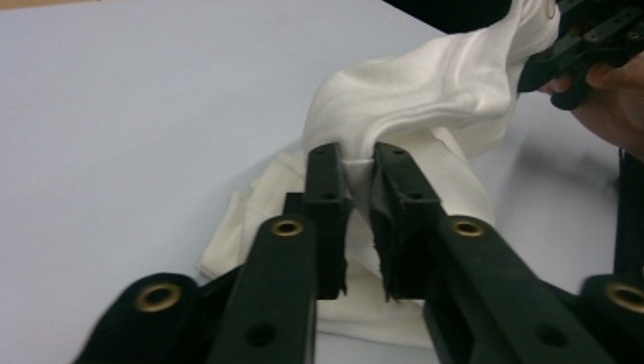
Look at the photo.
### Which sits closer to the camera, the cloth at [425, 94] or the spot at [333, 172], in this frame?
the spot at [333, 172]

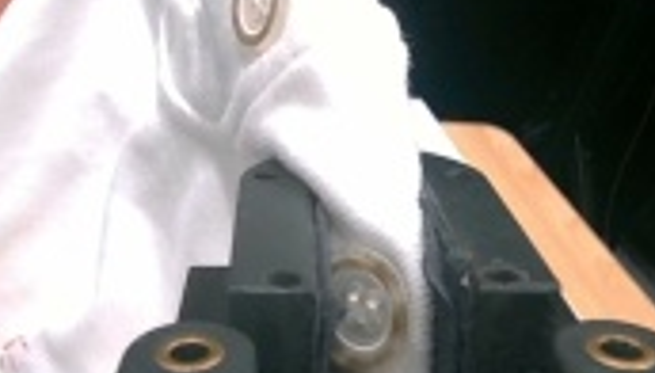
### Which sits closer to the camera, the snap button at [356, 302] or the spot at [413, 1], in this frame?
the snap button at [356, 302]

